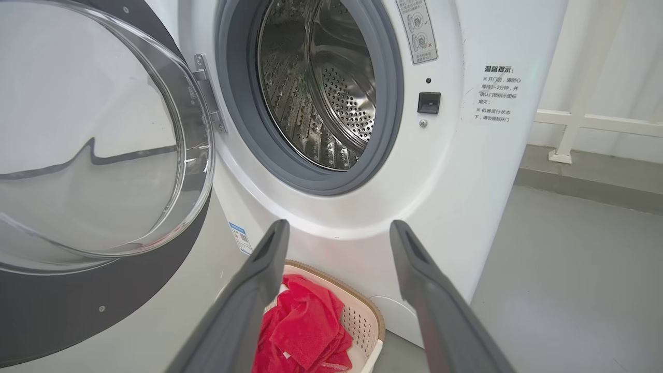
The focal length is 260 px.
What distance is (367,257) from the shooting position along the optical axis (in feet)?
1.472

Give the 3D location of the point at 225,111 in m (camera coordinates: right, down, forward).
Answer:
(-0.209, -0.191, 0.501)

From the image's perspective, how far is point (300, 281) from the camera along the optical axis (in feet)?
1.733

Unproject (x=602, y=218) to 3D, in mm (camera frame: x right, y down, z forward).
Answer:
(915, 36, 812)

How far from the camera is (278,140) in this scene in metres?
0.553

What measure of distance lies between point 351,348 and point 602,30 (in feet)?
4.067

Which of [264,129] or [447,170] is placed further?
[264,129]

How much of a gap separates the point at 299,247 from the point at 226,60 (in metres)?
0.381

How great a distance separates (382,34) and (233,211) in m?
0.541

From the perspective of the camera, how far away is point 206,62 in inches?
18.17

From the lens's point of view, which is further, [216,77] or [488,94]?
[216,77]

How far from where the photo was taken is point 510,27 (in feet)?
0.656

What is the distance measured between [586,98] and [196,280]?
4.785 ft

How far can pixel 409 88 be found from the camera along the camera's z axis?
0.944 ft

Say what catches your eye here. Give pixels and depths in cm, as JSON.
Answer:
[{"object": "basket", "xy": [362, 315], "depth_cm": 48.6}, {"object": "white rail", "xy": [570, 130], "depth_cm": 93.7}]

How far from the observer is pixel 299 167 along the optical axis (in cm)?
52.4

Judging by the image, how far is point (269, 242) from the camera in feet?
0.308

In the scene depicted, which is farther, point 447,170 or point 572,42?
point 572,42
